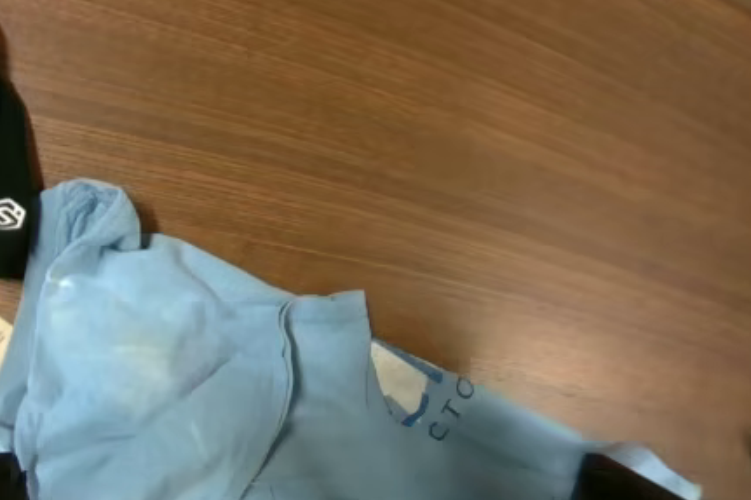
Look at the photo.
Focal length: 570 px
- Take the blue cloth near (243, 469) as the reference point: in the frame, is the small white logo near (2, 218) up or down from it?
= up
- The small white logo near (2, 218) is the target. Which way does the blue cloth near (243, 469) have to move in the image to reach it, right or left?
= left
